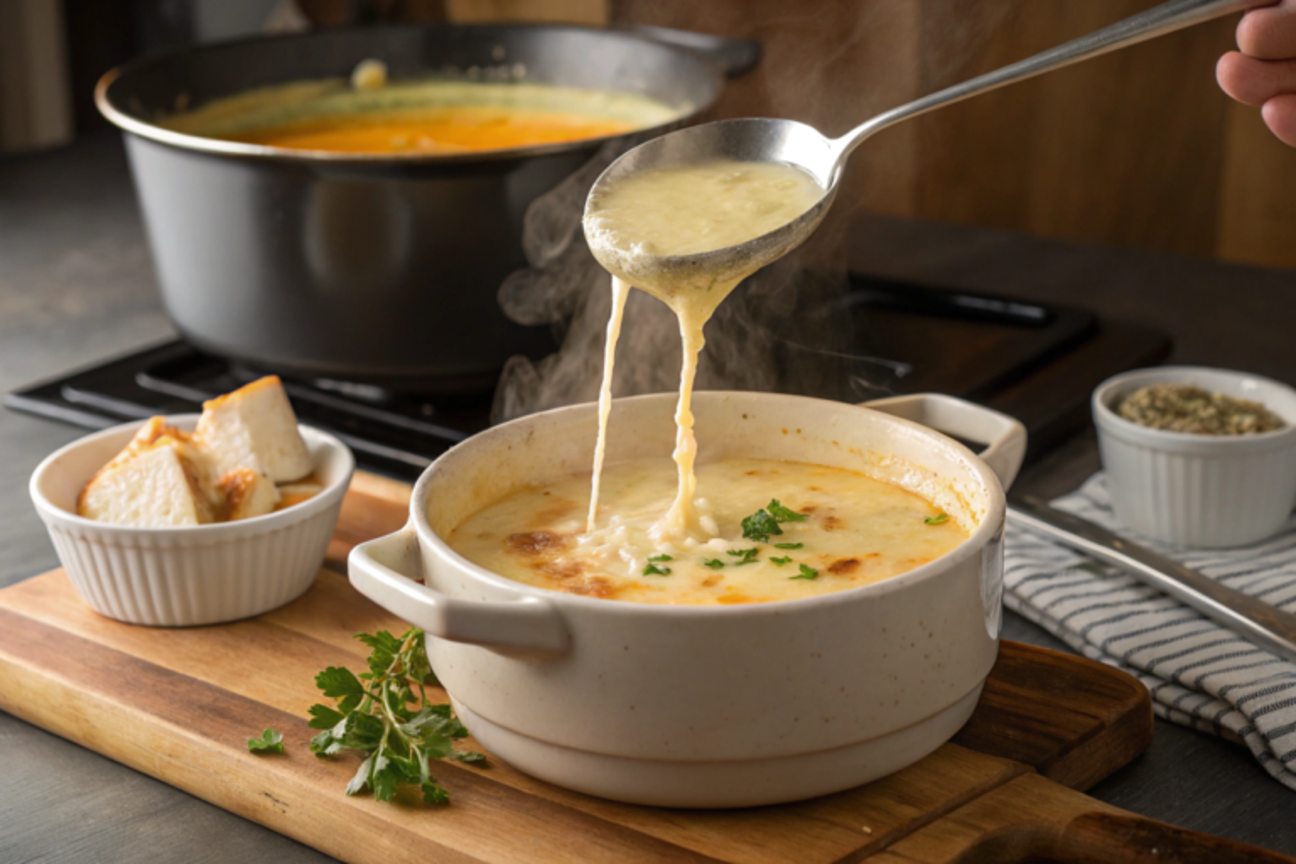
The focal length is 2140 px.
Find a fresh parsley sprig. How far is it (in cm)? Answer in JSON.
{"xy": [388, 719], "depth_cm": 58.1}
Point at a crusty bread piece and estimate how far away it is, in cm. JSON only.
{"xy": [149, 488], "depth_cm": 65.6}
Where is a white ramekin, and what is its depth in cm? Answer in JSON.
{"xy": [188, 554], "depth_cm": 64.6}
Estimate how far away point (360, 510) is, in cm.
73.9
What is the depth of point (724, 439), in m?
0.669
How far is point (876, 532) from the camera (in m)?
0.620
